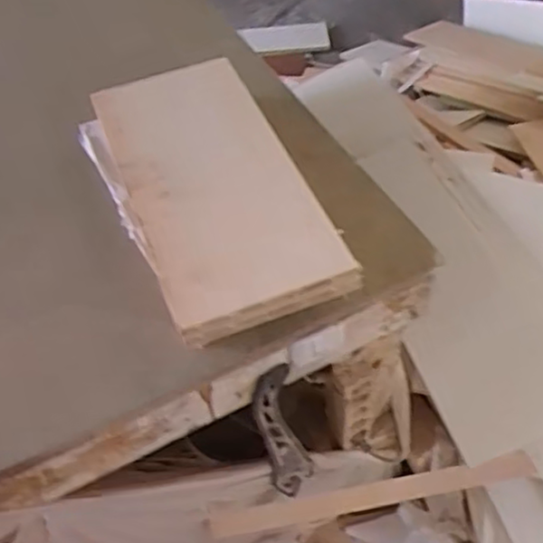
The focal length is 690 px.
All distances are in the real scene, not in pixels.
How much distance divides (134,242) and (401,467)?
0.655 m

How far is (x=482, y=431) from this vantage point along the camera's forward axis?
133.2cm

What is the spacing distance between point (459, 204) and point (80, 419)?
978 millimetres

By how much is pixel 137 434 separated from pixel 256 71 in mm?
636

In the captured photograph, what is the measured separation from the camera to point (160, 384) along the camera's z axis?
80.7cm

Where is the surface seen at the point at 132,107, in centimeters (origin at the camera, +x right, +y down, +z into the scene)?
(-20.9, -24.7, 103.5)

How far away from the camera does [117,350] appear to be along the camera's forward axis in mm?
838

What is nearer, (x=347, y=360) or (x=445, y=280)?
(x=347, y=360)

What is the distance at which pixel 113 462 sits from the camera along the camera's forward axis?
0.878 metres

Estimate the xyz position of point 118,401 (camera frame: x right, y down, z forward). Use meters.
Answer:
(-0.178, 0.150, 0.796)

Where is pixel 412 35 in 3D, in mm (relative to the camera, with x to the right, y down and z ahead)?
(457, -765, 2225)

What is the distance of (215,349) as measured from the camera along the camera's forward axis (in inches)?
32.52

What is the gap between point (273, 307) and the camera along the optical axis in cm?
78.8

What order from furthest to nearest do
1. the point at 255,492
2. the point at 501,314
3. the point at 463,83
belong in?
1. the point at 463,83
2. the point at 501,314
3. the point at 255,492

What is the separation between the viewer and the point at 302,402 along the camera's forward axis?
1233 millimetres

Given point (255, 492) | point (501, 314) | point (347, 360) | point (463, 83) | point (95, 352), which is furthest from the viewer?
point (463, 83)

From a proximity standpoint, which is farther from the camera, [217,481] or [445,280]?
[445,280]

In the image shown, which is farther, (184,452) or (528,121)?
(528,121)

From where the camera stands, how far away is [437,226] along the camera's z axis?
147.2 centimetres

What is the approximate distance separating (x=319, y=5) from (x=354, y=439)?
6.571ft

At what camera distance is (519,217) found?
55.73 inches

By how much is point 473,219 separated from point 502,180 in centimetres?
10.4

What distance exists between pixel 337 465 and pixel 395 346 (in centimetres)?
24.5
